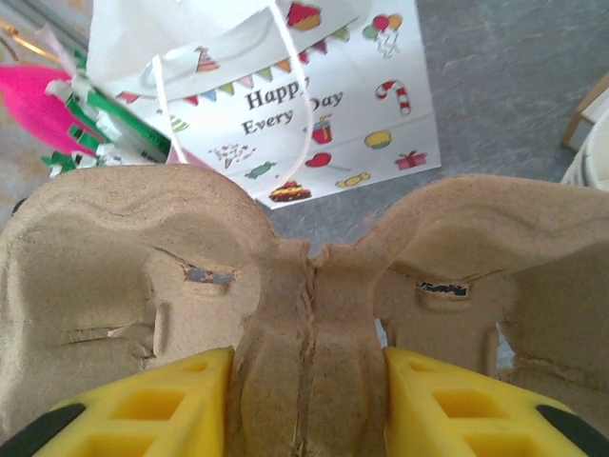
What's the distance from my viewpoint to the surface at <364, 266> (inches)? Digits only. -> 3.0
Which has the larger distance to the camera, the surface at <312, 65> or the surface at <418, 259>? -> surface at <312, 65>
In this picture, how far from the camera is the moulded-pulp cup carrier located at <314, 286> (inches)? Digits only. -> 3.1
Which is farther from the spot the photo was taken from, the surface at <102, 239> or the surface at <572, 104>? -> surface at <572, 104>
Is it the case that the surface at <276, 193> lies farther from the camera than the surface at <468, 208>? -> yes
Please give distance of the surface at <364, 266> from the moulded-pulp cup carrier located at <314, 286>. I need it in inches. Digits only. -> 0.5
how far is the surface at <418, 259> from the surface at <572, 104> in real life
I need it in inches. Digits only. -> 15.5
